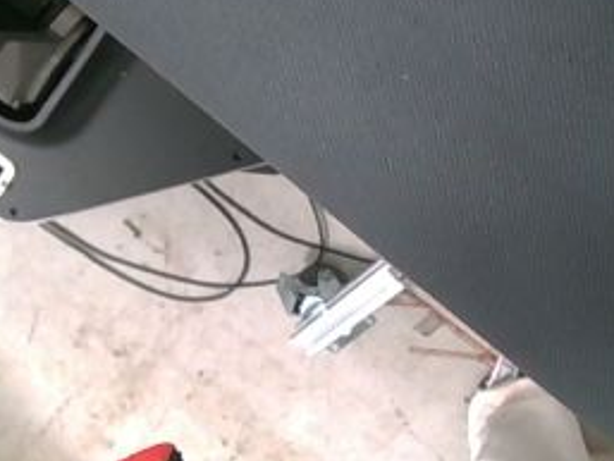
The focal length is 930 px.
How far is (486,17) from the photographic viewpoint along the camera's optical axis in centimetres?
18.1

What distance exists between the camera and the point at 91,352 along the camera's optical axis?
5.647 feet

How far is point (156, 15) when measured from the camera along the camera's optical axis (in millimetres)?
198

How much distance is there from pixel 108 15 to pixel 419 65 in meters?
0.07

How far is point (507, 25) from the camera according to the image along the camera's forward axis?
181 millimetres

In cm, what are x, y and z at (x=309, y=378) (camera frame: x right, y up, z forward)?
(0.5, -26.1, 162.4)

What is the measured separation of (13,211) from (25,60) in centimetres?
28.6

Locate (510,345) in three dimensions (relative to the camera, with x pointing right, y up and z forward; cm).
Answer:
(5.0, -2.8, 22.3)

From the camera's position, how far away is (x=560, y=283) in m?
0.21

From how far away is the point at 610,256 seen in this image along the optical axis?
20.3cm

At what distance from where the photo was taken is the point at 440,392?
61.68 inches

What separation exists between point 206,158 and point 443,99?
0.75 m

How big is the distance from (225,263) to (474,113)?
1338 millimetres

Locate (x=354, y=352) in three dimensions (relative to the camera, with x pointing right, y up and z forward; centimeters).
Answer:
(8.2, -20.6, 155.8)

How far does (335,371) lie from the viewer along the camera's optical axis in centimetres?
159.5

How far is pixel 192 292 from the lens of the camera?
157.3 centimetres
